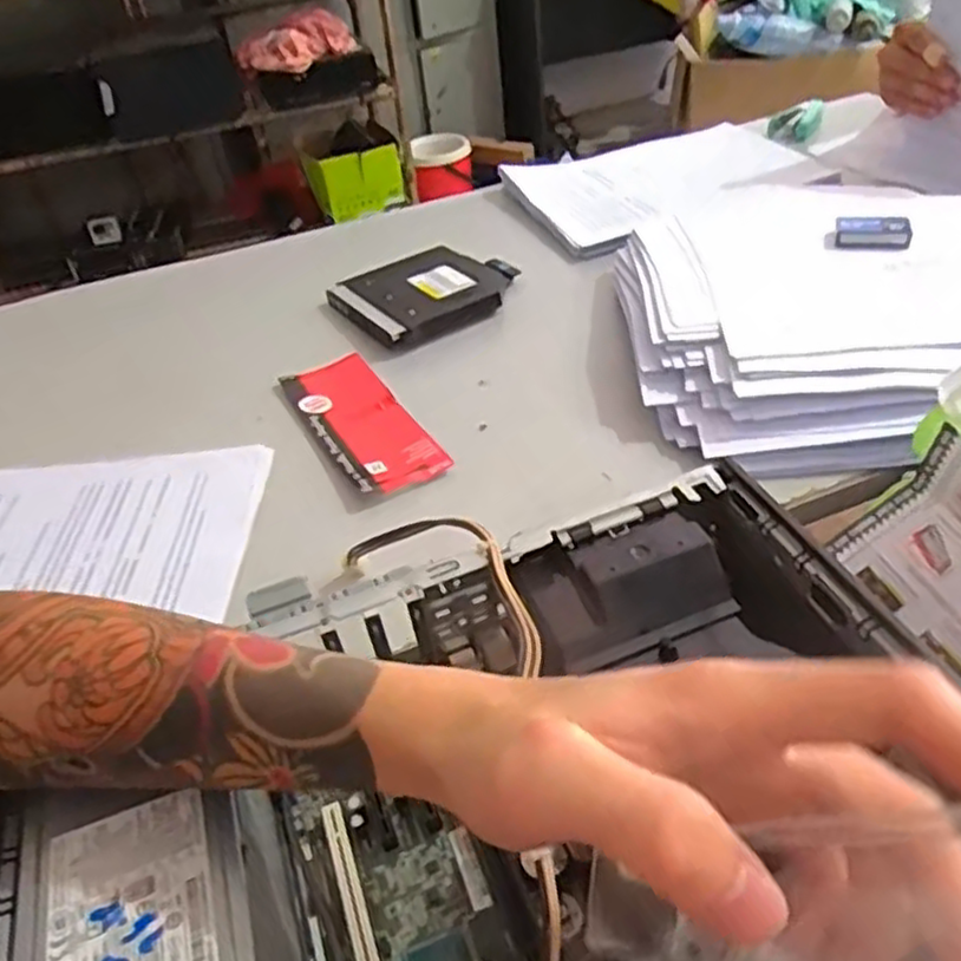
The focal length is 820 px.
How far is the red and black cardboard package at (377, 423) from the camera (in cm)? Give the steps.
Edge pixels: (311, 369), (414, 486)
Actual size ≈ 11.7 cm
Size in the image = √((414 - 311)² + (486 - 369)²) = 156 px
Depth = focal length · actual size / size in the image = 820 · 11.7 / 156 = 61.5 cm
